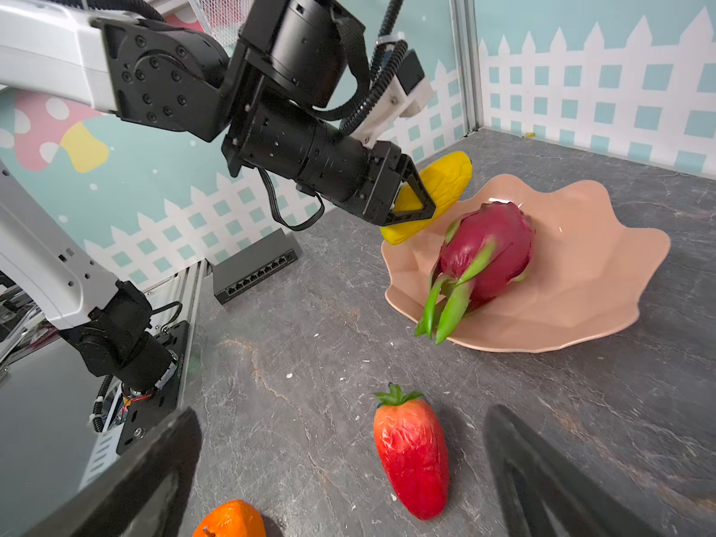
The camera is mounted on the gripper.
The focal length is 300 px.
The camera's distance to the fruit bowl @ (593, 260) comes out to 31.7 cm.
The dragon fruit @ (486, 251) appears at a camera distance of 29.4 cm.
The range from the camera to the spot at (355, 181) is 27.2 cm.
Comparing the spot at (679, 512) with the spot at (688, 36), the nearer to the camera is the spot at (679, 512).
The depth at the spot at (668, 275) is 31.3 cm.
